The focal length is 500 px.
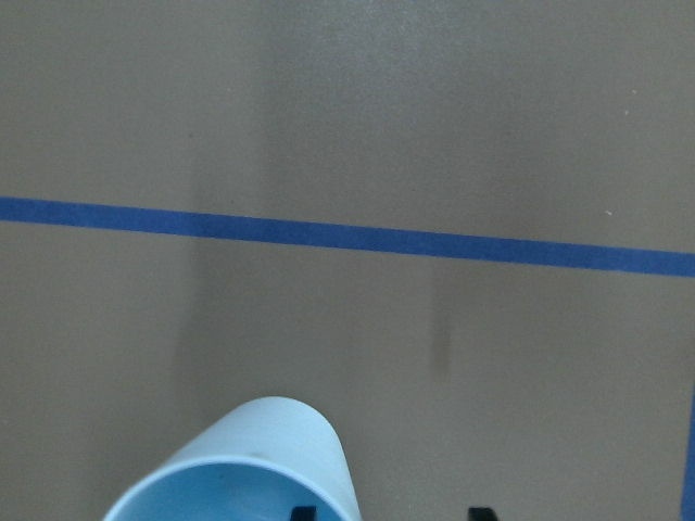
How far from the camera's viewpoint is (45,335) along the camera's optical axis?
0.213 meters

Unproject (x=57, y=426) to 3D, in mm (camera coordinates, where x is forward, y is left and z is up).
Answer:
(215, 125, -72)

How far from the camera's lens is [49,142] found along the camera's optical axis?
21.0 cm

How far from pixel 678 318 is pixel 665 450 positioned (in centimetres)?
5.7

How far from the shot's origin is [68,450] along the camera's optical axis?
0.216 meters

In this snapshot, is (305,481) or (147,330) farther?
(147,330)

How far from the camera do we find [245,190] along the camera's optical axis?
0.689 feet

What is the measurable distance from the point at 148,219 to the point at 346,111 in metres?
0.095

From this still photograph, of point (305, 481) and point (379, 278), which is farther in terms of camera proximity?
point (379, 278)

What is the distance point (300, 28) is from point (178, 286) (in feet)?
0.389

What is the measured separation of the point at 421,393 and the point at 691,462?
0.394 ft

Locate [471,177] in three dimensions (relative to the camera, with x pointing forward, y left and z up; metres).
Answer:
(0.209, -0.052, 0.034)

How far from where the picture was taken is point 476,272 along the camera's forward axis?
0.691 feet

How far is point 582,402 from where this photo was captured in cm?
21.3

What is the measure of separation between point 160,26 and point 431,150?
124 mm

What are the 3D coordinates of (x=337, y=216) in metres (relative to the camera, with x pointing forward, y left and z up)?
(0.210, 0.004, 0.018)

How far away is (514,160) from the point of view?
0.684 ft

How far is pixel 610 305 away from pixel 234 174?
16.8 centimetres

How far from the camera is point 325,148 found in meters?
0.209

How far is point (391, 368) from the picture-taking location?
8.38 inches

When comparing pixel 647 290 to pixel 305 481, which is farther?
pixel 647 290
